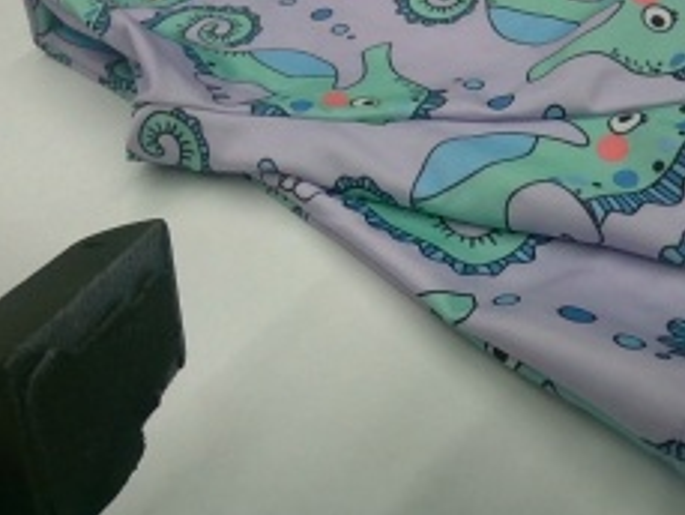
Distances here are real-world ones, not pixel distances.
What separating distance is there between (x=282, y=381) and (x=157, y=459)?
31 millimetres

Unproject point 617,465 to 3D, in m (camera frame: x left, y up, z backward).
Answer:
(-0.054, -0.041, -0.121)

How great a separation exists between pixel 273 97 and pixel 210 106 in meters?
0.019

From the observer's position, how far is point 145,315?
0.291 ft

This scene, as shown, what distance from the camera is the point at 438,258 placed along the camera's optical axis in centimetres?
15.5

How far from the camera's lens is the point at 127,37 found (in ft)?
0.667

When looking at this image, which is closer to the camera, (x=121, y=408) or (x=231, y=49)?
(x=121, y=408)

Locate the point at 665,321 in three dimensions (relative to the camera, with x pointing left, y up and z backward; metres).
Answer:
(-0.070, -0.014, -0.133)

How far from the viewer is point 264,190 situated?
19.6 cm

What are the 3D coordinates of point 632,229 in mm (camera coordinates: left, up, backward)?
(-68, 7, -146)

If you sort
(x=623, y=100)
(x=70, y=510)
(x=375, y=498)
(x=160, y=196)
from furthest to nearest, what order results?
(x=160, y=196), (x=623, y=100), (x=375, y=498), (x=70, y=510)

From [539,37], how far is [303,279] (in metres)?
0.111

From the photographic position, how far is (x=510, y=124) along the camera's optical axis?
0.585 feet

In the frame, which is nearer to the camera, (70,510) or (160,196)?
(70,510)

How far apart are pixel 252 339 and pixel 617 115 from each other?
11.4 centimetres

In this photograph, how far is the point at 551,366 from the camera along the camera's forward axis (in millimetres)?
124

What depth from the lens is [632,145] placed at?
6.36 inches

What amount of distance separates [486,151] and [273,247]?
0.062 metres

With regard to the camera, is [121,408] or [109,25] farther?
[109,25]

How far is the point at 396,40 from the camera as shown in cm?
22.2

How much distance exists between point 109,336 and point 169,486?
0.072 metres

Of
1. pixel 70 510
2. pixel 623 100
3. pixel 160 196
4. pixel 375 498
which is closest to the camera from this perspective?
pixel 70 510

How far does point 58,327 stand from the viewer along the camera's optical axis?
73 millimetres
